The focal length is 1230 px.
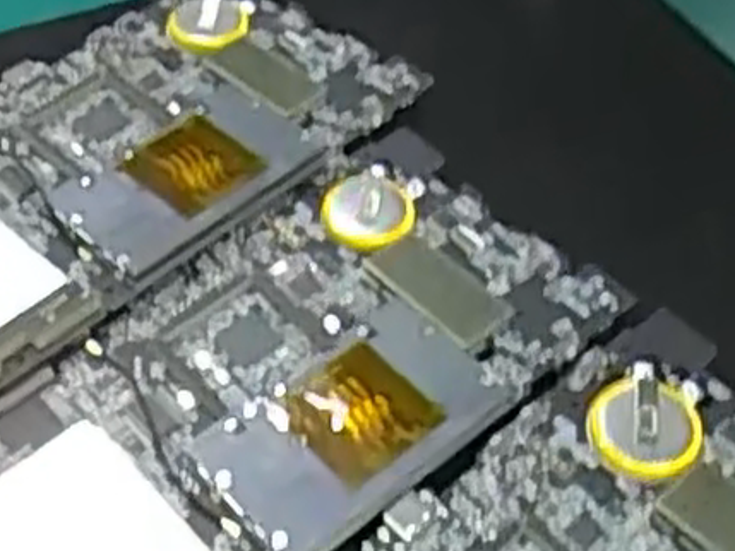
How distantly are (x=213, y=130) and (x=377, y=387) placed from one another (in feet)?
0.248

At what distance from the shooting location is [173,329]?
251mm

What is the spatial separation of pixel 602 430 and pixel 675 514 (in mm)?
20

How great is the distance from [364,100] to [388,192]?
0.029 meters

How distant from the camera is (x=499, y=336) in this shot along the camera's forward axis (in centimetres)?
25.1

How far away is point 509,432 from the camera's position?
23.8 centimetres

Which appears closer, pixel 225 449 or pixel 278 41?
pixel 225 449

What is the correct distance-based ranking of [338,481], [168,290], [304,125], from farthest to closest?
1. [304,125]
2. [168,290]
3. [338,481]

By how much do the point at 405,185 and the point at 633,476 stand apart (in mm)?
82

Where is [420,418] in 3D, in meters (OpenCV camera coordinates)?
(0.010, 0.027, 0.238)

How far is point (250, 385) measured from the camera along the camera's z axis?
24.4 centimetres

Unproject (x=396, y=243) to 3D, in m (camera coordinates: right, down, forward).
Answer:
(0.006, -0.007, 0.266)

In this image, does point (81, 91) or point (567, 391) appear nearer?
point (567, 391)

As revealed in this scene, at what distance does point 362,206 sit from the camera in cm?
27.2

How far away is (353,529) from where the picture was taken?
0.739 feet

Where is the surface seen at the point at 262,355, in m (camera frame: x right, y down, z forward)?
(-0.021, 0.016, 0.249)

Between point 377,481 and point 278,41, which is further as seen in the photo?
point 278,41

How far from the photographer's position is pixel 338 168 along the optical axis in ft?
0.916

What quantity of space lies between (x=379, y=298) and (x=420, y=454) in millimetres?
38

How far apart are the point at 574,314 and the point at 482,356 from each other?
23 millimetres

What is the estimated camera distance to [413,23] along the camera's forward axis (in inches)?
13.44

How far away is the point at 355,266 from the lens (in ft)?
0.863

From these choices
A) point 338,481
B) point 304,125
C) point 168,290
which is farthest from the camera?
point 304,125
